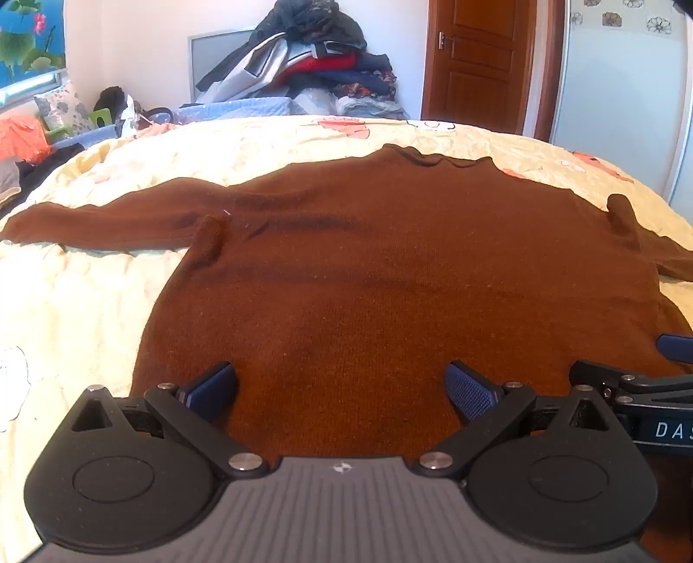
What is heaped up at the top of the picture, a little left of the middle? It is a pile of clothes.
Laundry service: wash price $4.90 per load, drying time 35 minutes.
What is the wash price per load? The wash price is $4.90 per load.
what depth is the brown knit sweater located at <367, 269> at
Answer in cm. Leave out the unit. 23.4
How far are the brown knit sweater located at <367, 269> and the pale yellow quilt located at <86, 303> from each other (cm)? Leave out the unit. 23.2
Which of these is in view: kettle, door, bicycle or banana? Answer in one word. Door
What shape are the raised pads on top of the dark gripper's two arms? They are round.
